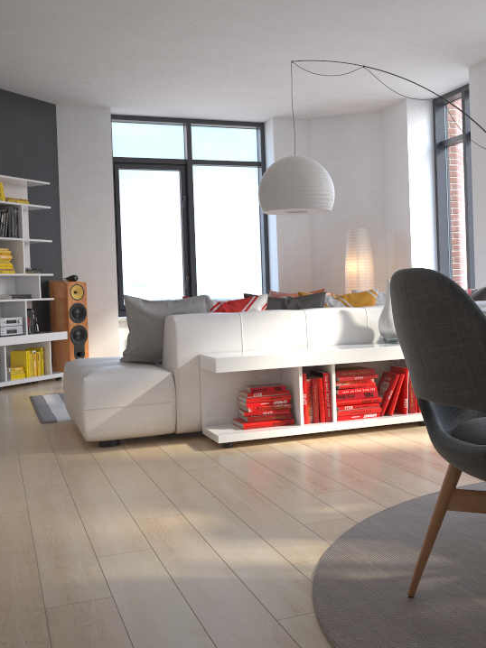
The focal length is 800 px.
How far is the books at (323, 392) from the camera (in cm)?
472.7
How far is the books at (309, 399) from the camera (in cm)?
468.9
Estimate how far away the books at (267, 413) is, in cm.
462.9
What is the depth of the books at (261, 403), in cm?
465.2
